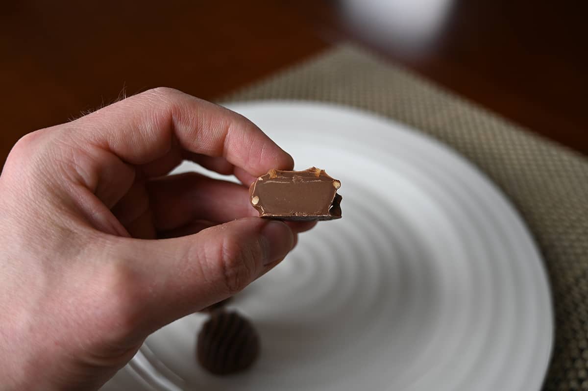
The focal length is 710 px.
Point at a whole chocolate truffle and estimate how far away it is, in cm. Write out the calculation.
Position in the image: (227, 343)
Endpoints: (206, 369), (246, 319)
Span in the image = sqrt((246 - 206)^2 + (369 - 319)^2) = 64 px
Real span ≈ 2.5 cm
Distance = focal length * real span / span in the image = 710 * 2.5 / 64 = 27.7 cm
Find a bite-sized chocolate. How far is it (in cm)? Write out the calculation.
Position in the image: (296, 195)
Endpoints: (249, 193), (342, 197)
Span in the image = sqrt((342 - 249)^2 + (197 - 193)^2) = 93 px
Real span ≈ 3.2 cm
Distance = focal length * real span / span in the image = 710 * 3.2 / 93 = 24.4 cm
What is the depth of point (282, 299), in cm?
30.6
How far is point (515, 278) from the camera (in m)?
0.305
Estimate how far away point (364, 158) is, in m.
0.356
